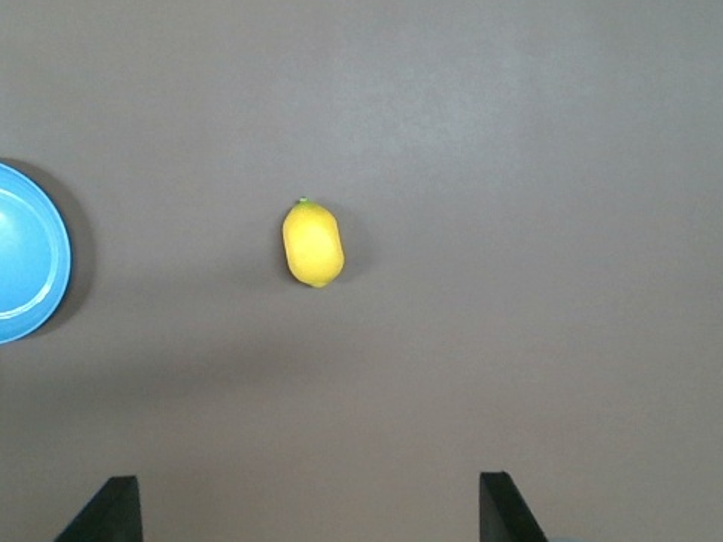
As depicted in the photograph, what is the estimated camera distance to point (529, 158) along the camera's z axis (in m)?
0.62

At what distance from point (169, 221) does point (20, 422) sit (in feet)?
0.96

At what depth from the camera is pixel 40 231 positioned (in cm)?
60.3

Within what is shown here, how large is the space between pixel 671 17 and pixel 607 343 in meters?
0.36

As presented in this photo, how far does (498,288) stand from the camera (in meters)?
0.65

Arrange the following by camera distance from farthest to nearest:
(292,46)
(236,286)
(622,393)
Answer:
(622,393) → (236,286) → (292,46)

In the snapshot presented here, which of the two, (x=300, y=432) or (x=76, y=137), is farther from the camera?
(x=300, y=432)

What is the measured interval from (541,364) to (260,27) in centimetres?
47.8

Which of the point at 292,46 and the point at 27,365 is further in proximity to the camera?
the point at 27,365

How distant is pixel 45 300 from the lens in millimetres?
607

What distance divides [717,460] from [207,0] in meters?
0.78

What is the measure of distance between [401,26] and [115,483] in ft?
1.83

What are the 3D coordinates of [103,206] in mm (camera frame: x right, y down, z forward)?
(-276, -69, 609)

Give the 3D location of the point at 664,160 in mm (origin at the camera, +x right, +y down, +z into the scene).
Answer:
(328, -121, 630)

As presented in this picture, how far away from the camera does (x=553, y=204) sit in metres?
0.63

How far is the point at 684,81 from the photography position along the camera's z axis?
61.7 centimetres

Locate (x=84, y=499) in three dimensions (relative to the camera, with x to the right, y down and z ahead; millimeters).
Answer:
(-325, 268, 663)

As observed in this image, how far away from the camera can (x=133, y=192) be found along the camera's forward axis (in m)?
0.61

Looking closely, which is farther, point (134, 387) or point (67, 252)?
point (134, 387)

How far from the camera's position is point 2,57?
579 millimetres

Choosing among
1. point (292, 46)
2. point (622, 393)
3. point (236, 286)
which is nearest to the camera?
point (292, 46)

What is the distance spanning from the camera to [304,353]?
0.65 metres

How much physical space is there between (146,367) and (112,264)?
0.12m
